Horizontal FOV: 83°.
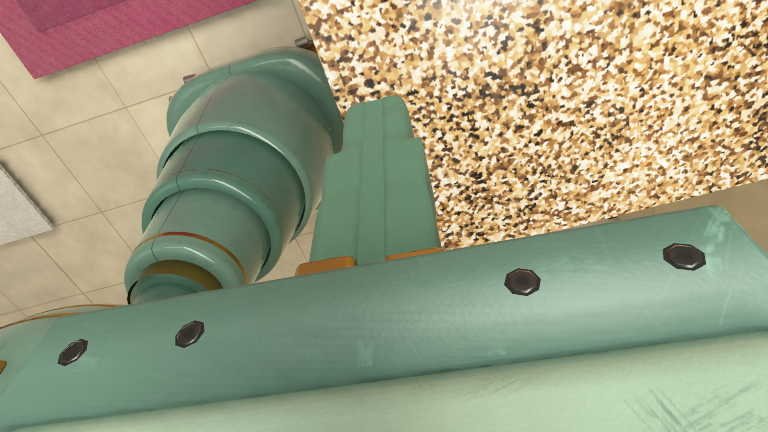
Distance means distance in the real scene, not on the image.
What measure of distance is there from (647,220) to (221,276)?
62.9cm

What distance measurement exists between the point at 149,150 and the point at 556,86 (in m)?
1.350

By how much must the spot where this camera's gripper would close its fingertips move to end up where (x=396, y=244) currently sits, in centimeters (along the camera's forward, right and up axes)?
(-6.1, 0.4, -3.7)

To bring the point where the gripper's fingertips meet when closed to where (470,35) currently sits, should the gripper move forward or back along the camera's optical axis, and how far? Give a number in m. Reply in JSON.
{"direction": "forward", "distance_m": 0.229}

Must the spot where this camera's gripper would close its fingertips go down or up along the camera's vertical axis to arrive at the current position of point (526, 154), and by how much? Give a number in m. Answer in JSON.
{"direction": "up", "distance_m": 0.031}

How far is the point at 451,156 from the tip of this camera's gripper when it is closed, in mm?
300

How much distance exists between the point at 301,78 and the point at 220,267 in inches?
22.49

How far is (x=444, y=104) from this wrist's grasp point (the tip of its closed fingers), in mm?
278

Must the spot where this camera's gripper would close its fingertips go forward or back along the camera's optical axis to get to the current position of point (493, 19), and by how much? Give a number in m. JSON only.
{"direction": "forward", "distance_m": 0.223}

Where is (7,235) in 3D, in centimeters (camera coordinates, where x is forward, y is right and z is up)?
(152.5, -132.5, -6.9)

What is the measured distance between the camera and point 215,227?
648 millimetres

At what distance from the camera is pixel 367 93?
0.404 metres

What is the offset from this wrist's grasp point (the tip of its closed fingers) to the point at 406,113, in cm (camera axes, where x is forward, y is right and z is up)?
(-1.6, 0.8, 0.0)

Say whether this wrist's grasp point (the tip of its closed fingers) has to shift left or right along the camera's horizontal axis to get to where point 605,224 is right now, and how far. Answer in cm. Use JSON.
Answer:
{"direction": "right", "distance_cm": 3.4}

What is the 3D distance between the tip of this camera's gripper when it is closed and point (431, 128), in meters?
0.284

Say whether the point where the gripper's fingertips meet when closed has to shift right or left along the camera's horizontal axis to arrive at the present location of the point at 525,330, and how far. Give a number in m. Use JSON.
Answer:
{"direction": "right", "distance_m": 0.019}

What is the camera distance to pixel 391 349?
0.057m

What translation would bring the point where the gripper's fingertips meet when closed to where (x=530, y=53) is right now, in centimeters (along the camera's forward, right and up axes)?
(23.8, 13.2, 11.4)

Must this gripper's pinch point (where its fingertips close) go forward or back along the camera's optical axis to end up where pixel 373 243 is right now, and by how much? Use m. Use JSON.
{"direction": "back", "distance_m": 0.058}

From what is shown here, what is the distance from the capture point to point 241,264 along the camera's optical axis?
0.653 metres
